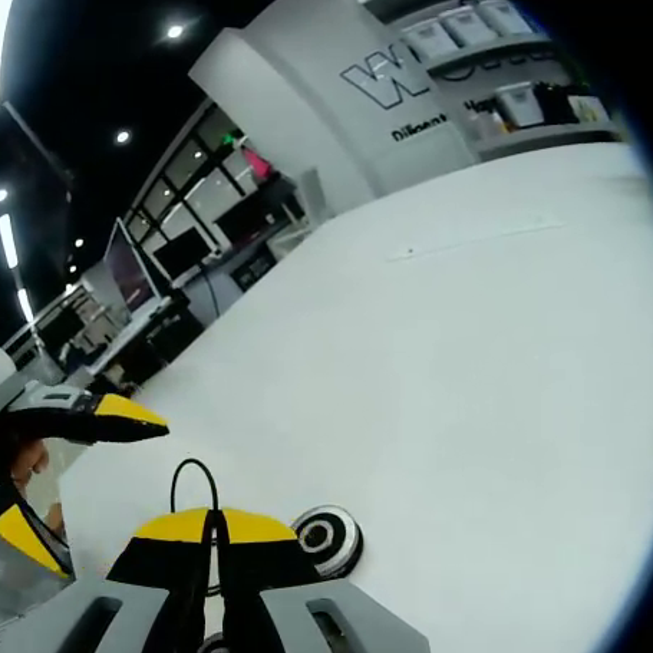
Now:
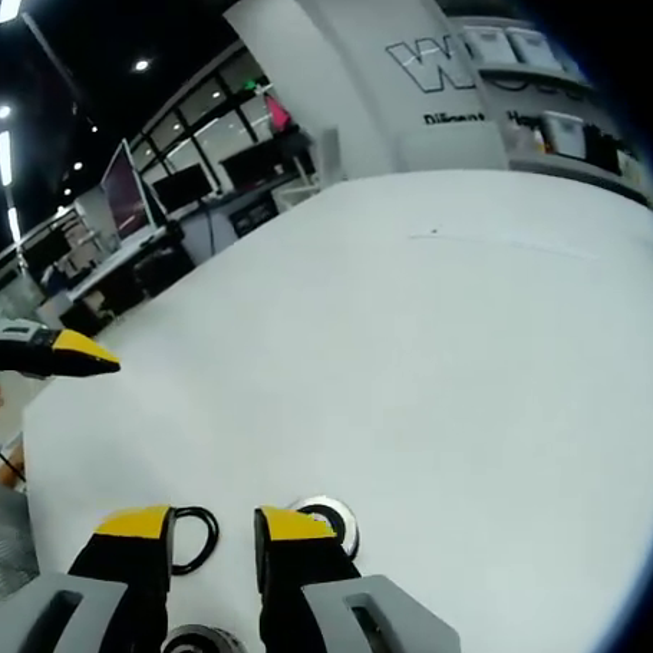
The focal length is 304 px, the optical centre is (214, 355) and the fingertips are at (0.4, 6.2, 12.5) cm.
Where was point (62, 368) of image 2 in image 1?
[107, 434]
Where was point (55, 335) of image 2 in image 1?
[97, 400]
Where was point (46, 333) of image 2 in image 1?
[88, 399]
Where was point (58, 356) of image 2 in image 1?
[101, 422]
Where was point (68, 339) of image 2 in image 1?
[110, 404]
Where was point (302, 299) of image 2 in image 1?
[300, 341]
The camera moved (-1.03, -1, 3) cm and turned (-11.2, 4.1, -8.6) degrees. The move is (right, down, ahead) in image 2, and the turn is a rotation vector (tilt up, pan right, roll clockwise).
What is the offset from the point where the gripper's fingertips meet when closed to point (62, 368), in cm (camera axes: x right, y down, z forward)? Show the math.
In image 1: (107, 434)
Lens distortion: too large to triangulate
Estimated depth ≈ 18.4 cm
Right of the camera ≈ -10.1 cm
Down from the camera ≈ 0.8 cm
Offset = (right, down, depth) - fingertips = (-10.1, 0.8, 18.4) - (0.4, 6.2, 12.5) = (-10.5, -5.4, 5.9) cm
Would the fingertips close on that exact spot? no
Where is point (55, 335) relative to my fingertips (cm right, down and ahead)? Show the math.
In image 1: (97, 400)
Lens distortion: too large to triangulate
Estimated depth ≈ 18.8 cm
Right of the camera ≈ -11.0 cm
Down from the camera ≈ -1.4 cm
Offset = (right, down, depth) - fingertips = (-11.0, -1.4, 18.8) - (0.4, 6.2, 12.5) = (-11.4, -7.6, 6.3) cm
Would the fingertips close on that exact spot? no
